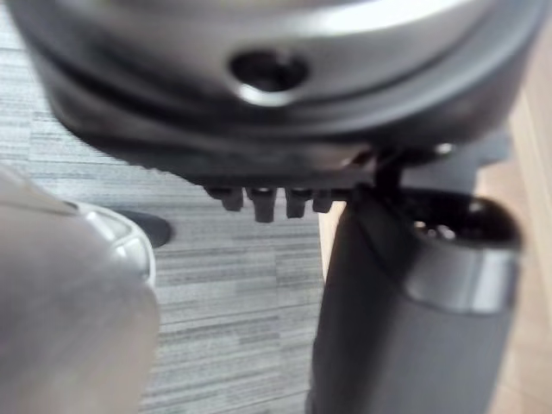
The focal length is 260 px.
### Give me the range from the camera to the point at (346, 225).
I'd estimate 2.4 inches.

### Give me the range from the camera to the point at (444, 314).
I'd estimate 1.7 inches.

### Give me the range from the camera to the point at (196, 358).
I'd estimate 20.9 inches.

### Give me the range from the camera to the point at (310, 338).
I'd estimate 24.4 inches.

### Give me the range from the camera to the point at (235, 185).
I'd estimate 2.9 inches.

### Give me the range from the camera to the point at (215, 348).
I'd estimate 21.4 inches.

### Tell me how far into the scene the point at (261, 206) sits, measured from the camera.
About 5.3 inches.

